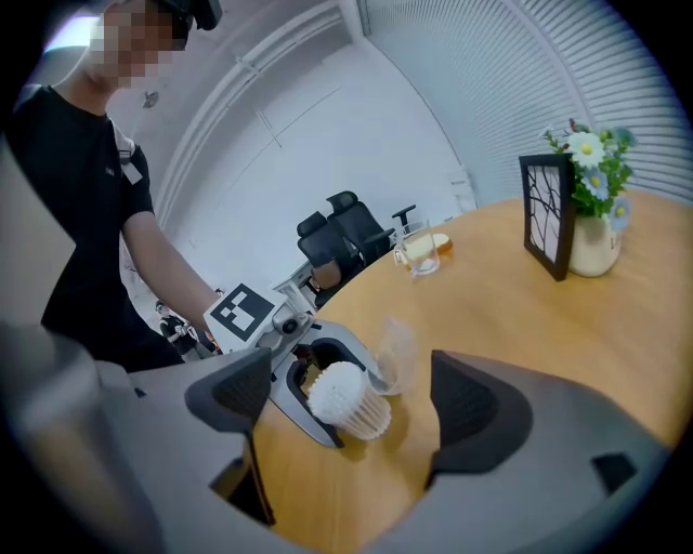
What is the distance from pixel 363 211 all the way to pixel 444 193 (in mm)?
873

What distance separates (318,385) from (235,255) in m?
2.822

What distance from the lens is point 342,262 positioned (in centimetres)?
173.1

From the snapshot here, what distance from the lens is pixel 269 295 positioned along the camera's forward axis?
0.599 feet

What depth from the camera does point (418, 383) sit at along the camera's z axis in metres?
0.156

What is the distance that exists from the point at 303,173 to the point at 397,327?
195.4 cm

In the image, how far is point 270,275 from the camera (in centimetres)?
229.4

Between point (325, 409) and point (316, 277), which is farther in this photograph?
point (316, 277)

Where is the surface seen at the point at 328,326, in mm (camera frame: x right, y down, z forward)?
(-24, 66, 199)

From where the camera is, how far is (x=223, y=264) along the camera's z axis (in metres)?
2.437

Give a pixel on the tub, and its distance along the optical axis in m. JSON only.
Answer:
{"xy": [395, 352], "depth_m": 0.212}

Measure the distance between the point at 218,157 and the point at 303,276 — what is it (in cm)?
222.4

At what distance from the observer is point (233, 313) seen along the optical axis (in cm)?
15.4

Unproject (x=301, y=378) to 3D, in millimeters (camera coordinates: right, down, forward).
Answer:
(-56, 127, 175)

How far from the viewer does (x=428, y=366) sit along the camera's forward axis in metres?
0.168

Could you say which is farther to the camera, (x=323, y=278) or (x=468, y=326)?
(x=323, y=278)

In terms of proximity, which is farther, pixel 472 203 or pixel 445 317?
pixel 472 203

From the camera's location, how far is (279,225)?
196.7 centimetres
